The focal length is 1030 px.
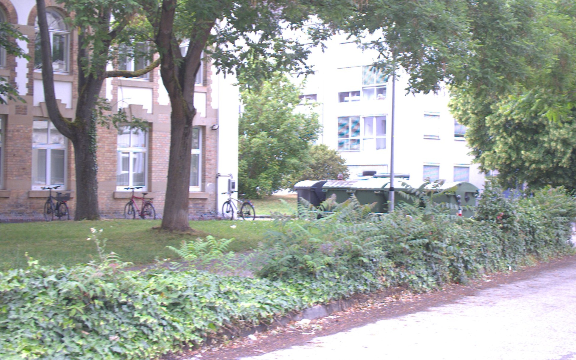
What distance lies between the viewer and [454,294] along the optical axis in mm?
13339

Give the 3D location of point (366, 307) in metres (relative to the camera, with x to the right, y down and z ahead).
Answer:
(0.87, 1.41, 11.09)

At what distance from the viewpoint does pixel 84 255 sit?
16.2 metres

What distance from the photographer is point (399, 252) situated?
12847 millimetres

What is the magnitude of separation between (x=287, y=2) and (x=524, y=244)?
24.1ft

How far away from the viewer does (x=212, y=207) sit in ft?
116

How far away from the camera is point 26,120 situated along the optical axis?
103 ft

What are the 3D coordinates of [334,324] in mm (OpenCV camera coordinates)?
(477, 1450, 10113)

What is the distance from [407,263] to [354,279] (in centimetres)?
177

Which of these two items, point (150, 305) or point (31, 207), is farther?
point (31, 207)

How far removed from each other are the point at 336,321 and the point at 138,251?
243 inches

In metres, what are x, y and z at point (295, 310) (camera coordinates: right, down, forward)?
(0.09, 1.24, 9.55)

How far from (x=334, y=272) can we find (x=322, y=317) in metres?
1.07

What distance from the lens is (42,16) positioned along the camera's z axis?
1252 inches

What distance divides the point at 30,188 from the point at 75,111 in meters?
2.82

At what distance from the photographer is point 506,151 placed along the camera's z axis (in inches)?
1763

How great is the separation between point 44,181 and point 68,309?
26345 mm

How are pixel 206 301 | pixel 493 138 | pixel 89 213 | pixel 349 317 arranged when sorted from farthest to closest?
pixel 493 138
pixel 89 213
pixel 349 317
pixel 206 301

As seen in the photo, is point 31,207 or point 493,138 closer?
point 31,207

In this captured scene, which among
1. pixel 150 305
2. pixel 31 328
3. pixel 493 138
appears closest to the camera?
pixel 31 328

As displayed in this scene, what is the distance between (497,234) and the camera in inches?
657

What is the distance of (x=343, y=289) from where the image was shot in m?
10.8

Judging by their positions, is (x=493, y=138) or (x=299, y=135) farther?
(x=299, y=135)
